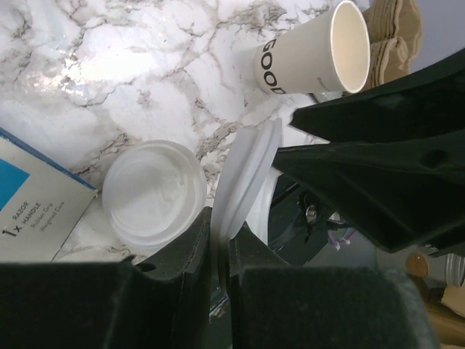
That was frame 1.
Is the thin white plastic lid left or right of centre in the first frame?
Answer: Left
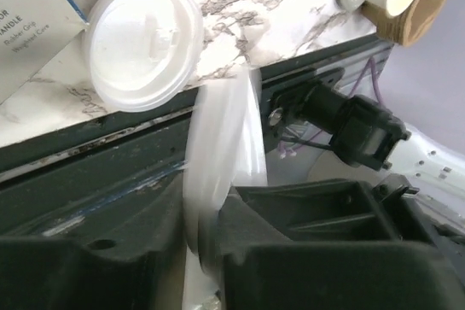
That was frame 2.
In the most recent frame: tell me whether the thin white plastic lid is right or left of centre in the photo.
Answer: Left
